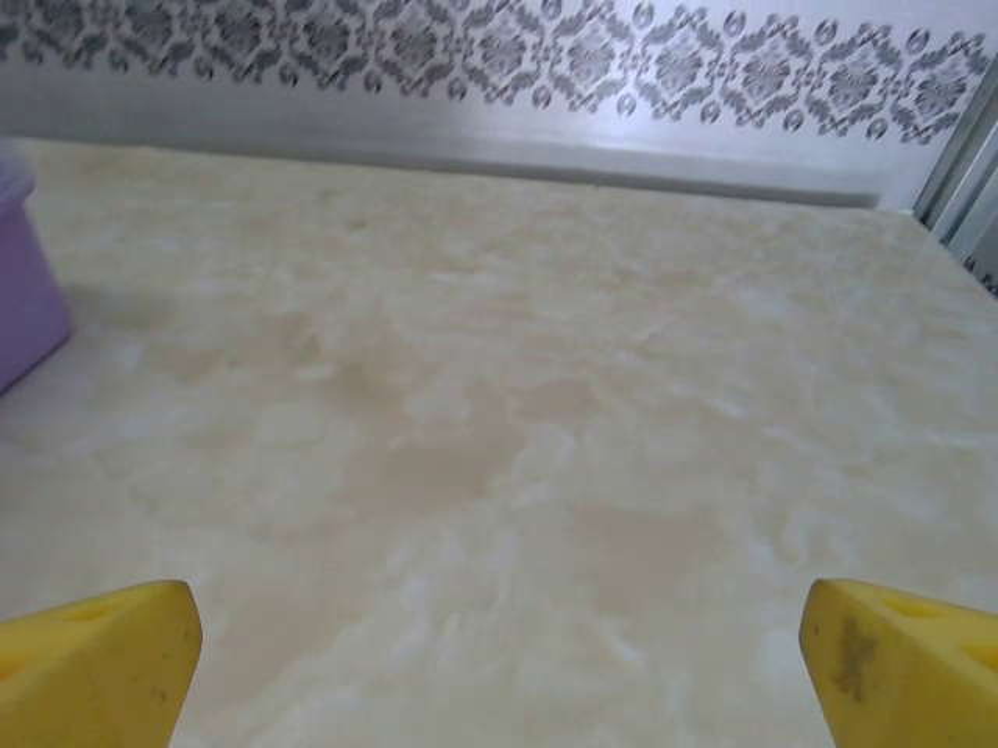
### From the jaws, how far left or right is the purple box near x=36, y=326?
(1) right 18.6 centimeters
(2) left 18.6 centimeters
2

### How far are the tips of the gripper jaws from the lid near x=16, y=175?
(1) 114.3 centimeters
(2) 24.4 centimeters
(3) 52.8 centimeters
2

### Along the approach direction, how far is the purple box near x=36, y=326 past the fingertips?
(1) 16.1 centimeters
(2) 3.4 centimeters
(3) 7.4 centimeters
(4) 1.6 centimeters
1

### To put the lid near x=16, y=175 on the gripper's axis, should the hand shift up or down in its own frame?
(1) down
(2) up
2

